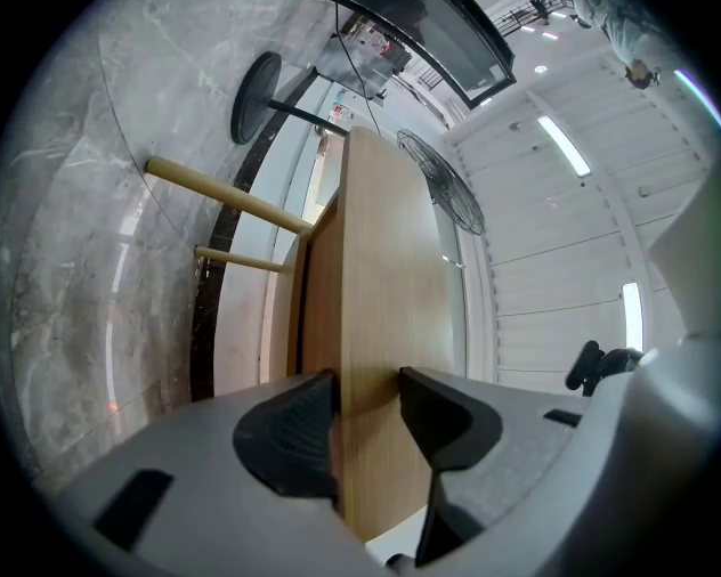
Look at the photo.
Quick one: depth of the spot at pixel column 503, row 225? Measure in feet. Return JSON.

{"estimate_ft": 6.5}

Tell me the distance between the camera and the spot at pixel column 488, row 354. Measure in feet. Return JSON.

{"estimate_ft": 6.0}

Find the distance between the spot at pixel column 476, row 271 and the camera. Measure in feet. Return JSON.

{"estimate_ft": 6.7}

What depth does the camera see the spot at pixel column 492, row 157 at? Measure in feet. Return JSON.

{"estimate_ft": 6.8}

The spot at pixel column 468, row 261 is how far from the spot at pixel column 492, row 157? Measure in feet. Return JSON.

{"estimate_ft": 6.7}

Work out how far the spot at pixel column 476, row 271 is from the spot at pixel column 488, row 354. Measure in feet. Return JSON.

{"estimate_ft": 3.6}

